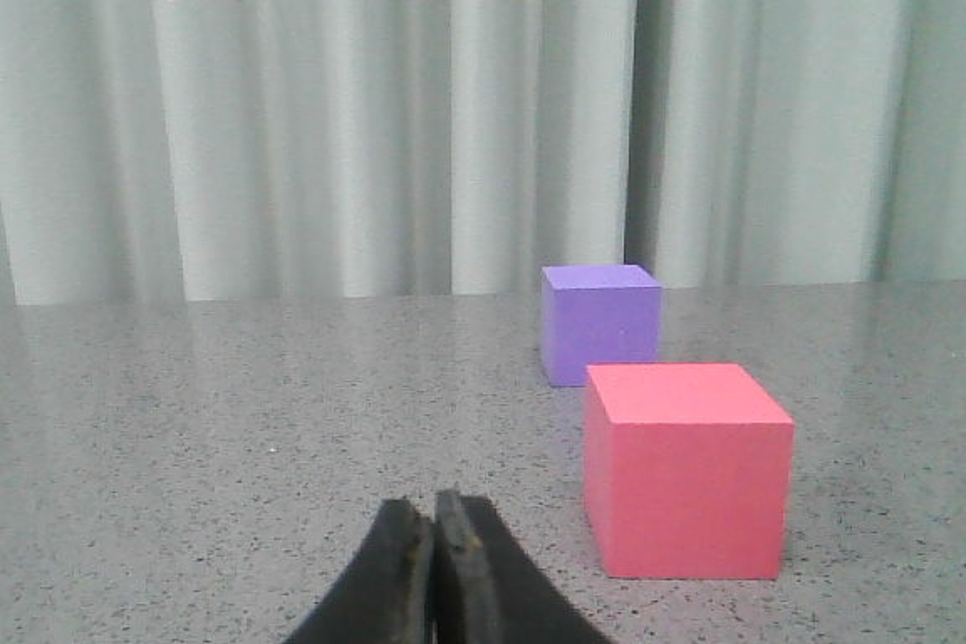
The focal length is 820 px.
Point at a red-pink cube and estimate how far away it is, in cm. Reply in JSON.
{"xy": [688, 440], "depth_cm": 27.8}
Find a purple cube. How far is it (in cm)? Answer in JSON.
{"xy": [599, 309], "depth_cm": 46.9}
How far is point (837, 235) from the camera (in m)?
0.70
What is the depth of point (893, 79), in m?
0.66
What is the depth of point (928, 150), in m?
0.70
